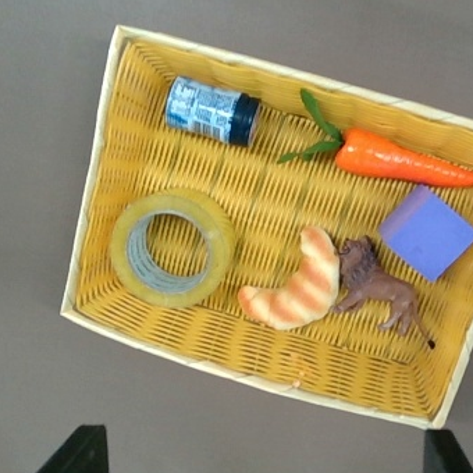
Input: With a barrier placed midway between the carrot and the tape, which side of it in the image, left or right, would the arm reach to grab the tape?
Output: left
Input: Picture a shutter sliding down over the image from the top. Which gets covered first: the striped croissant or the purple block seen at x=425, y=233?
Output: the purple block
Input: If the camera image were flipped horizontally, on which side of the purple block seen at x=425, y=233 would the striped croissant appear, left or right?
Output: right
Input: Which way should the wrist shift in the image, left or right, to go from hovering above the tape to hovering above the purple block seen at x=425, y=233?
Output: right
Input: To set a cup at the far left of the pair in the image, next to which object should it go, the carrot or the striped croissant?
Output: the striped croissant
